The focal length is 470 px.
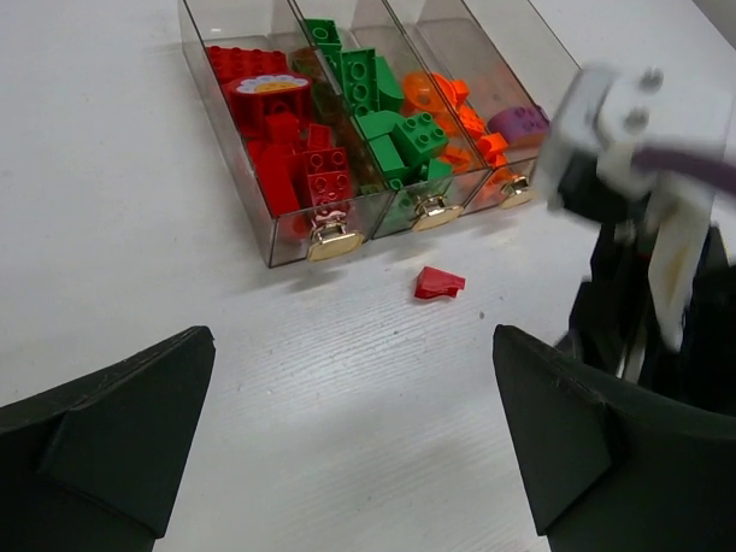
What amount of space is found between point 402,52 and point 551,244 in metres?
0.20

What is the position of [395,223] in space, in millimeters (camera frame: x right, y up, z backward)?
(20, 38, -346)

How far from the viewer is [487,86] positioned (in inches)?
18.58

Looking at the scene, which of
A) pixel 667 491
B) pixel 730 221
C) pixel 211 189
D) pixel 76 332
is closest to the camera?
pixel 667 491

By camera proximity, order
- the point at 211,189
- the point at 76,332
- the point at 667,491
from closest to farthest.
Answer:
the point at 667,491
the point at 76,332
the point at 211,189

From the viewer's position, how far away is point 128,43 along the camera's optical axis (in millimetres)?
380

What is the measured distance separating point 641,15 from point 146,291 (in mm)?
690

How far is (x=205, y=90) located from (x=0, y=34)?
0.16 metres

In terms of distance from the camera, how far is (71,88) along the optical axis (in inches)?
13.73

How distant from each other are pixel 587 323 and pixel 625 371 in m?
0.02

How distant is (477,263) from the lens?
1.223 feet

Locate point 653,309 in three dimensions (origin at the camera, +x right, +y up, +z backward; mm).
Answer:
(88, -10, -144)

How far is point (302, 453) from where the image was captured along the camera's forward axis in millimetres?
278

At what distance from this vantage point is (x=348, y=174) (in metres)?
0.34

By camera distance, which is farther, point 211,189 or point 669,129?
point 211,189

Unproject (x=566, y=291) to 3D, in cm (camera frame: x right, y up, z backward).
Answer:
(16.2, -1.2, -38.3)

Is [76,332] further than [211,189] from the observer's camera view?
No

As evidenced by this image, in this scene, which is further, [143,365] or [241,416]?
[241,416]

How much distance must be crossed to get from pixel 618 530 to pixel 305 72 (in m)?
0.37

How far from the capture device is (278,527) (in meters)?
0.26

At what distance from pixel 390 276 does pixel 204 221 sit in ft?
0.45

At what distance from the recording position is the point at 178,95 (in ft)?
1.22

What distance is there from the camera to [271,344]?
30.3 centimetres
